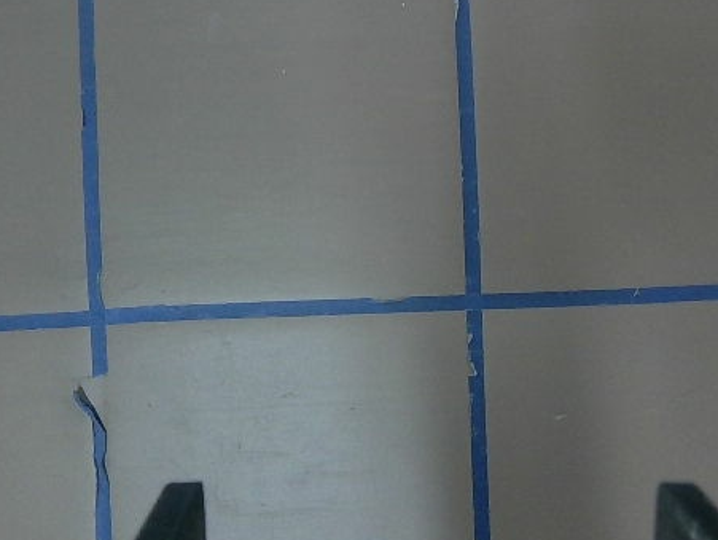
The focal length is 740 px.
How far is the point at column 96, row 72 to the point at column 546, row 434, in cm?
It's about 37.0 cm.

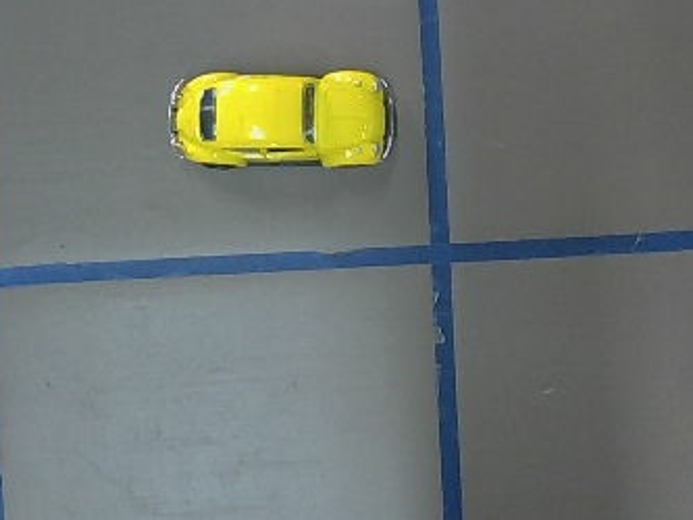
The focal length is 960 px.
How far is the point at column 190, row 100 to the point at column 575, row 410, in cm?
It's about 25.3 cm.

